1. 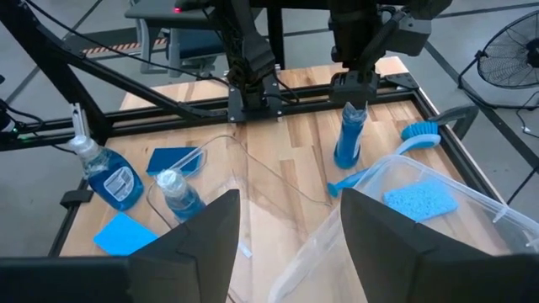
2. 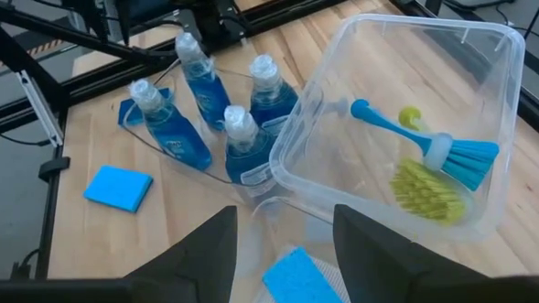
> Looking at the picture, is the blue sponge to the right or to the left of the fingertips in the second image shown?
Left
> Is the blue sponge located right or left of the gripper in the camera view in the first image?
Right
